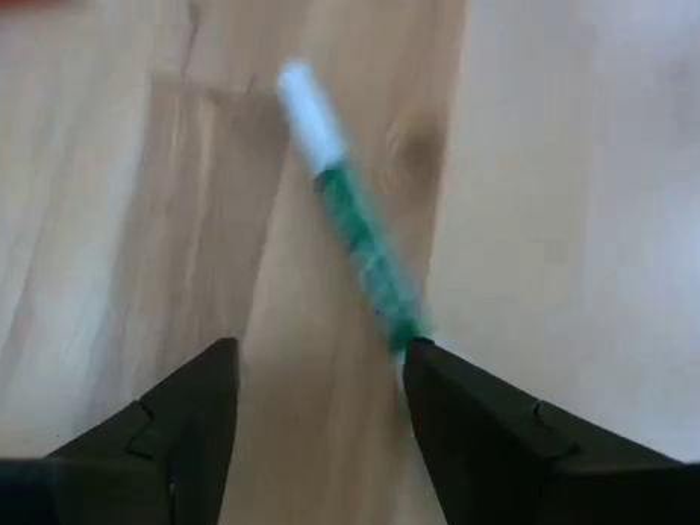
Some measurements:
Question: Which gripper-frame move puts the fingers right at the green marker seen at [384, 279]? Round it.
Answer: 2 centimeters right; 1 centimeter up; 2 centimeters forward

